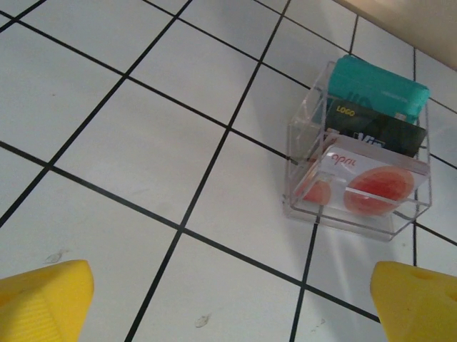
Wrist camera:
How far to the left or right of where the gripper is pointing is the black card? Right: 100 mm
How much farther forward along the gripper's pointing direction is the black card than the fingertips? 149 mm
